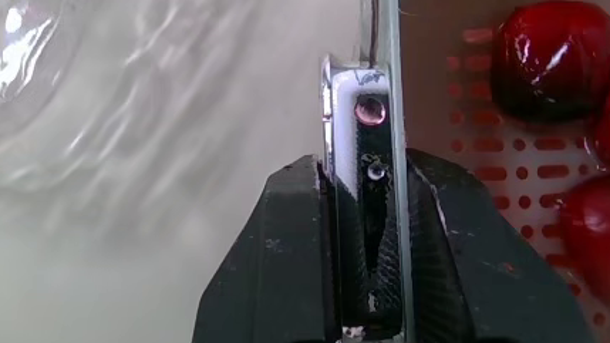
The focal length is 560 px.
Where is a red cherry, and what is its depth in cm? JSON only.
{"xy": [555, 47], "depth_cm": 13.7}
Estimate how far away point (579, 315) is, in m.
0.060
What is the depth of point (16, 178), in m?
0.169
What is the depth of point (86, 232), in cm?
16.8
